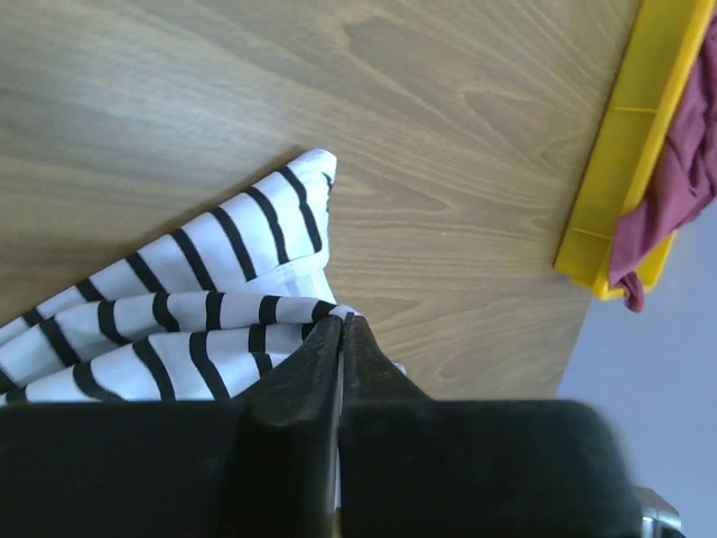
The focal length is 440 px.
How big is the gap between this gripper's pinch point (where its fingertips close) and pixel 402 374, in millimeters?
60

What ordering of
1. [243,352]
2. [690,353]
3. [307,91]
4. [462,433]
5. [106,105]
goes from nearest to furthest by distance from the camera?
[462,433], [106,105], [243,352], [307,91], [690,353]

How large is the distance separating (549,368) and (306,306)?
0.522 m

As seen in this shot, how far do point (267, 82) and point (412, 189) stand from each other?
119 mm

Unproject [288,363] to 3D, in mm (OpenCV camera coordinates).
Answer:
(-16, 20, 98)

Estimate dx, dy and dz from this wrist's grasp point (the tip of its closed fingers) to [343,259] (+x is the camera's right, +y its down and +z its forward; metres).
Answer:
(-0.005, -0.025, 0.104)

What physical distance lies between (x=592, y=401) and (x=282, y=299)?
654mm

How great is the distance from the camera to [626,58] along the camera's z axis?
42.8cm

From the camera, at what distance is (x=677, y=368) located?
59.8 cm

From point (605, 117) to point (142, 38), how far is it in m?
0.443

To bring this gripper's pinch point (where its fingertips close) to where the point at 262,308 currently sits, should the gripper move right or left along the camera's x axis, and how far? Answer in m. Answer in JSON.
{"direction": "left", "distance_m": 0.034}

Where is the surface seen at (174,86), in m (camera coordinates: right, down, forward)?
(-0.070, -0.070, 0.162)

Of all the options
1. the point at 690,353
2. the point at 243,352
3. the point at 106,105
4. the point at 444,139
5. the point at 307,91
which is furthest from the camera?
the point at 690,353

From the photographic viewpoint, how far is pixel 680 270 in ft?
1.945

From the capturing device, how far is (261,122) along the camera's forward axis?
0.191m

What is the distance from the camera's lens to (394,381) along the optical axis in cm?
8.7

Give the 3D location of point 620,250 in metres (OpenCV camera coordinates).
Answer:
(0.244, -0.023, 0.410)

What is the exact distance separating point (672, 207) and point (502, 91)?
213 mm

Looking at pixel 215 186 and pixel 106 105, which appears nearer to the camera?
pixel 106 105

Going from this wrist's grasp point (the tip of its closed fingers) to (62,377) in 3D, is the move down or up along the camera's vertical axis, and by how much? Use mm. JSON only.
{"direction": "down", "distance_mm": 20}

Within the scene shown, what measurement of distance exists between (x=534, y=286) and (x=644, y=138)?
0.173 m

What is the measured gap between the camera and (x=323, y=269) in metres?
0.244

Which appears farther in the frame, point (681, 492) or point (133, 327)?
point (681, 492)

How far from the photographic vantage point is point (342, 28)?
204mm

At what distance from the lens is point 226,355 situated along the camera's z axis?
0.177 m

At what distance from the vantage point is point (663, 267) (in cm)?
60.5

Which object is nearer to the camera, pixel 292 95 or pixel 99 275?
pixel 99 275
